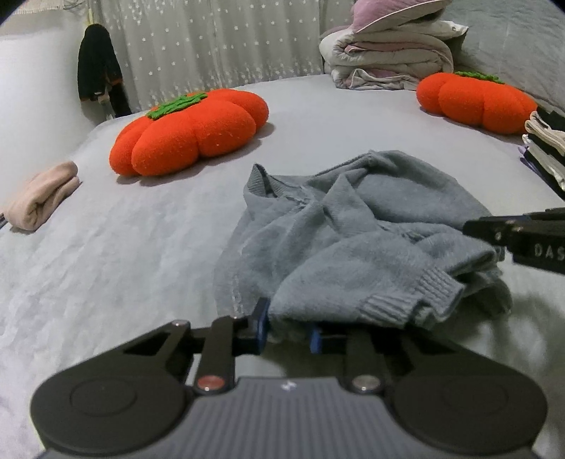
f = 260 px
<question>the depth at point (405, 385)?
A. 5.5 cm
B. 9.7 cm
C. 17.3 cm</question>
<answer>A. 5.5 cm</answer>
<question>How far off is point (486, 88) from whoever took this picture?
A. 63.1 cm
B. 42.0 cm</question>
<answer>B. 42.0 cm</answer>
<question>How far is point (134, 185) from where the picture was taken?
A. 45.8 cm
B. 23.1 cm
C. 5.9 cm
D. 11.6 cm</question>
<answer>A. 45.8 cm</answer>
